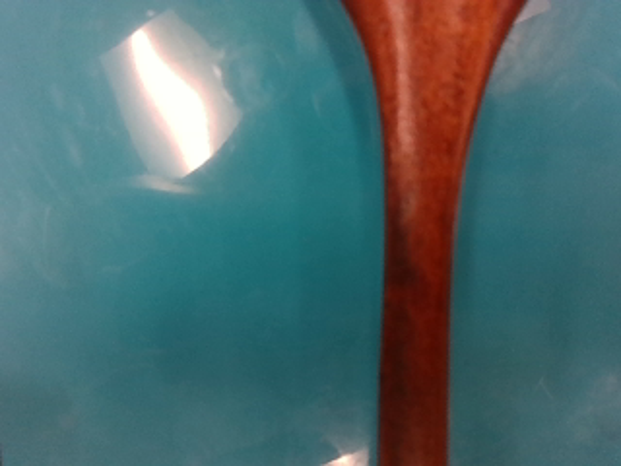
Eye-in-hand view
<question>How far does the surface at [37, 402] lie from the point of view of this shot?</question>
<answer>The depth is 9.1 centimetres.</answer>
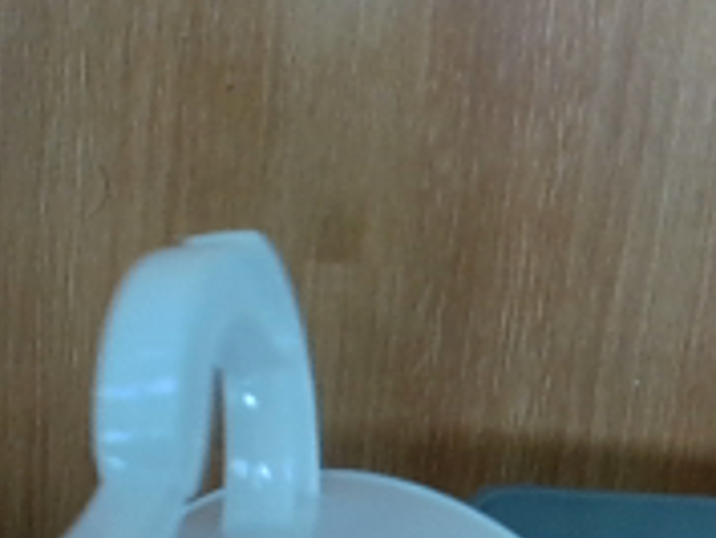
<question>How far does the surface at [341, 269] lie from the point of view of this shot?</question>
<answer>The depth is 20.7 centimetres.</answer>
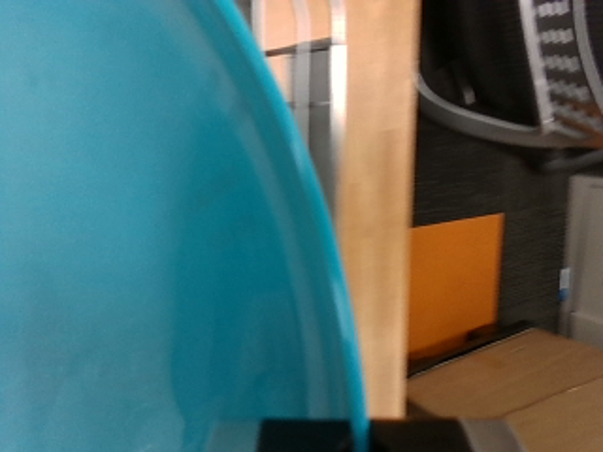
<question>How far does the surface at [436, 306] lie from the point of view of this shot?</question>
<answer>The depth is 169.8 centimetres.</answer>
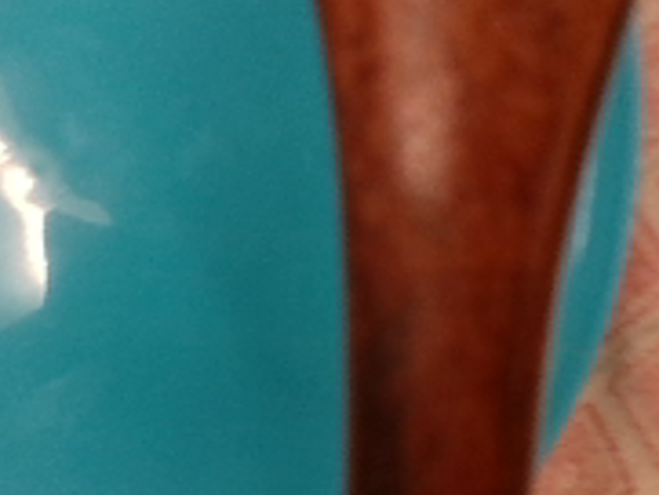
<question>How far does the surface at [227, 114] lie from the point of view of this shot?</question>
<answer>The depth is 16.8 centimetres.</answer>
